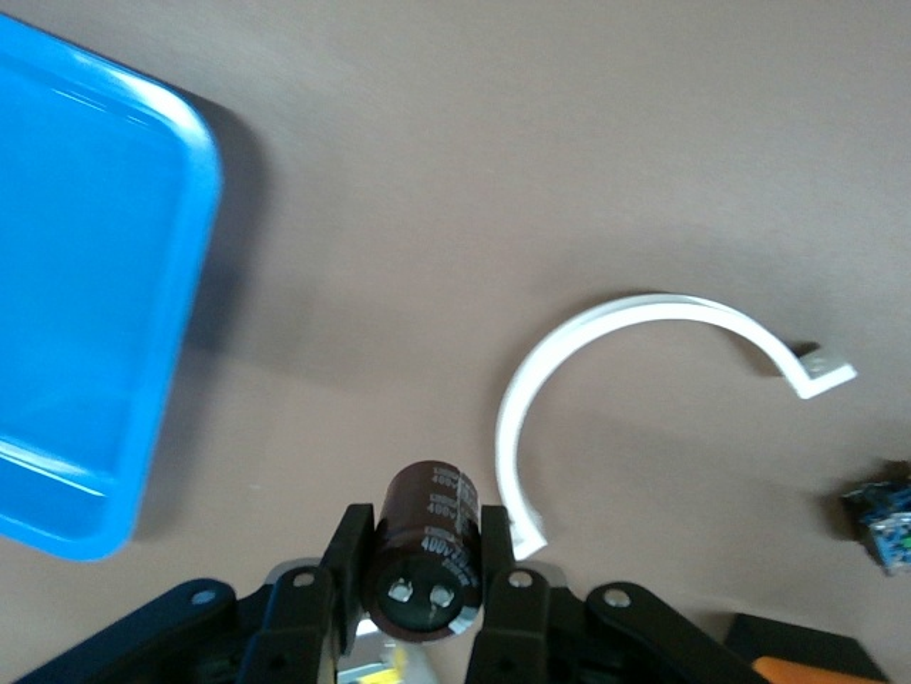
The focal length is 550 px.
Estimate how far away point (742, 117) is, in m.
0.251
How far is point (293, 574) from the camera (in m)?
0.119
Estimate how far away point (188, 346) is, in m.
0.303
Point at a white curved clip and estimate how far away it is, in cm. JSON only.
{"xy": [817, 371], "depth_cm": 26.2}
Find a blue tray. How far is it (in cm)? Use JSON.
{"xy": [111, 177], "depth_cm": 27.8}
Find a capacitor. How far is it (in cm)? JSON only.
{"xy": [422, 580], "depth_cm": 13.3}
